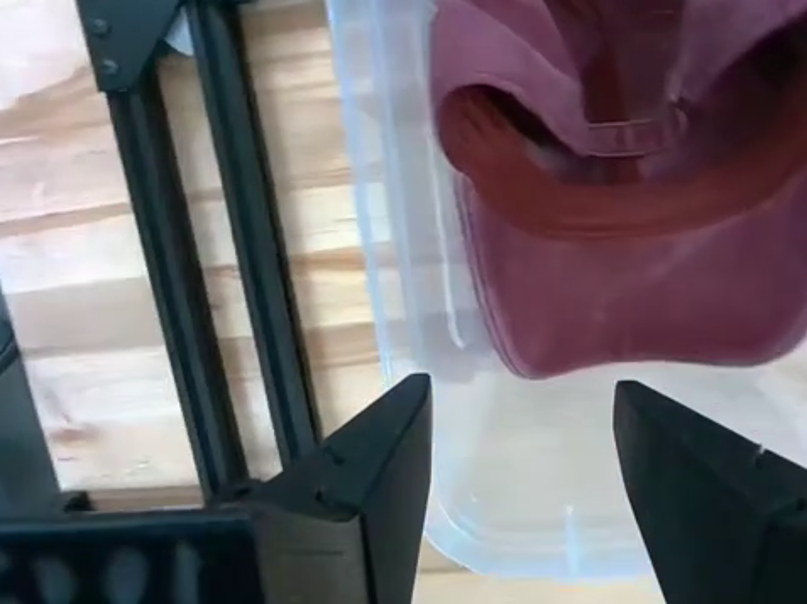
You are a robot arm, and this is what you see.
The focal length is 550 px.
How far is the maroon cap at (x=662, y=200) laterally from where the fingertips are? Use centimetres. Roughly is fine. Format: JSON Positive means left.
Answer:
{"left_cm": -7}
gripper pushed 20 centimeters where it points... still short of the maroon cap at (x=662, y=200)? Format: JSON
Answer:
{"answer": false}
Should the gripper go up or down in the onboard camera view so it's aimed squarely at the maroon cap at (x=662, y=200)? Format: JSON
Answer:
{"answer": "up"}
